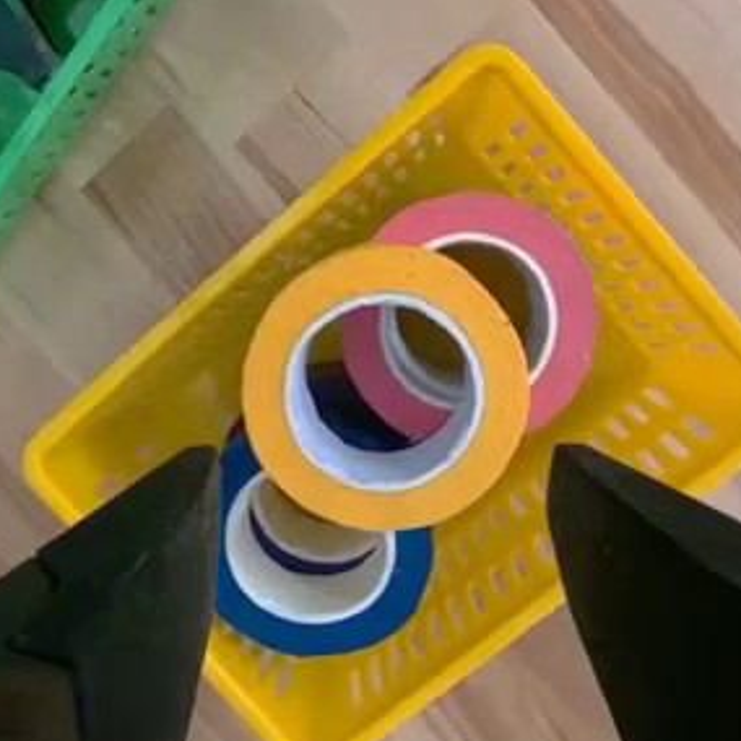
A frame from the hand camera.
Give me the width of the yellow tape roll at (x=409, y=487), please.
approximately 6.0 cm
Which of the yellow bin and the yellow tape roll at (x=409, y=487) is at the greater distance from the camera?
the yellow bin
Please estimate how far the yellow tape roll at (x=409, y=487) lies from the blue roll at (x=310, y=617).
approximately 5.5 cm
Between the yellow bin at (x=685, y=406) and the pink roll at (x=409, y=388), how far is it?
approximately 7.6 cm
